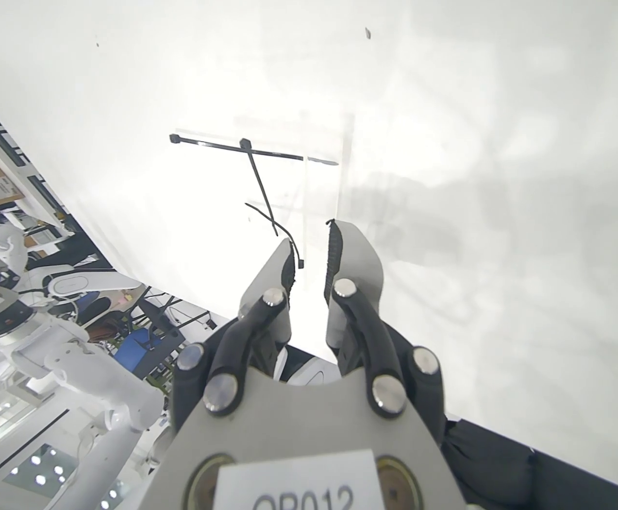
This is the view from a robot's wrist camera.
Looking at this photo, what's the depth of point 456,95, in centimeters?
8.8 cm
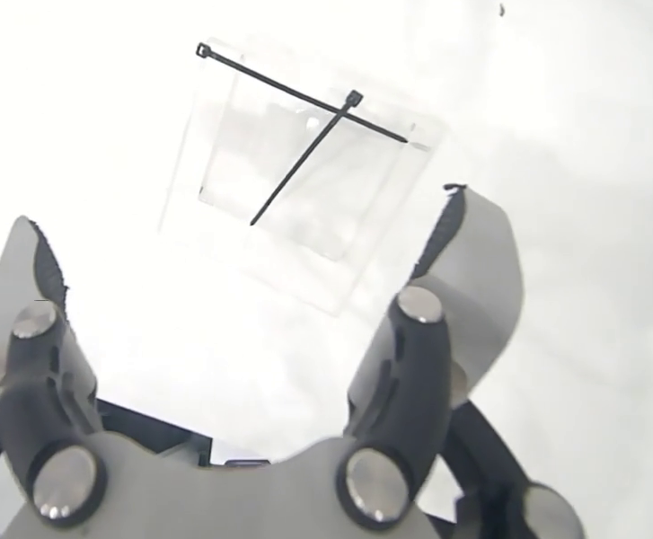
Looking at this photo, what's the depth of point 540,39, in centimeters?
16.3 cm
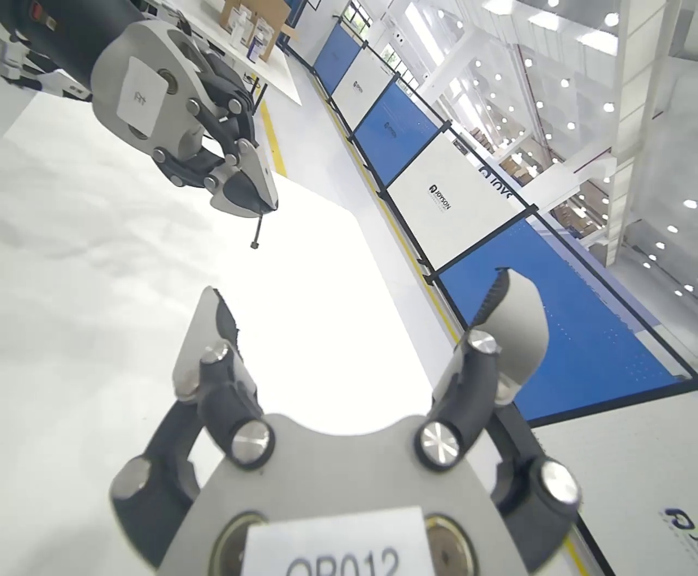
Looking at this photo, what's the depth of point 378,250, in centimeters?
226.9 cm
